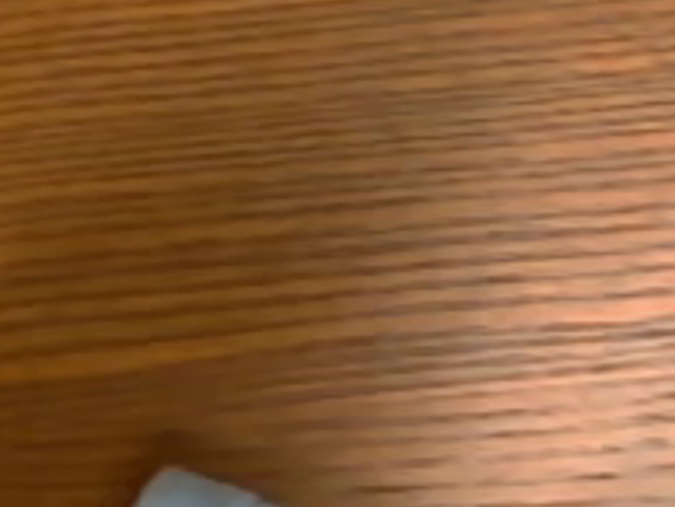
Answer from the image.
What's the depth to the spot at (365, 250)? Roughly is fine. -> 0.19 meters.
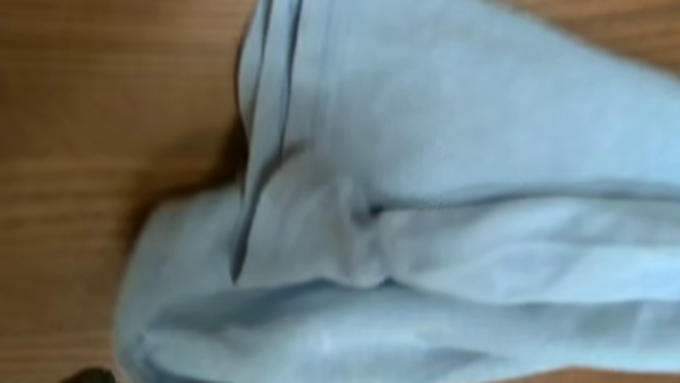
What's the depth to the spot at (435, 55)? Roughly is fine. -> 0.21 meters.
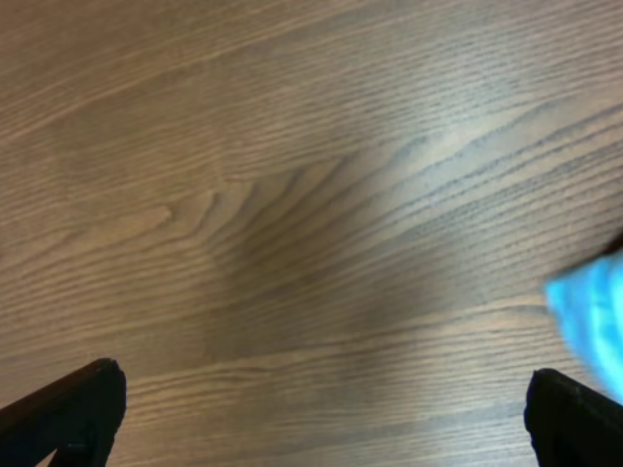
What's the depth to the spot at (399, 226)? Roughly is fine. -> 0.28 meters.
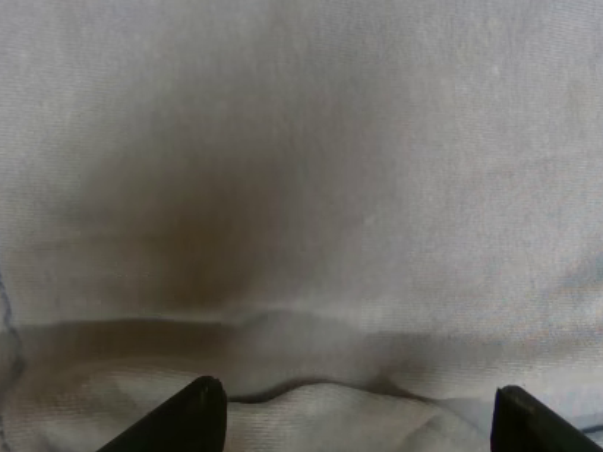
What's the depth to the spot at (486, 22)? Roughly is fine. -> 0.12 meters.
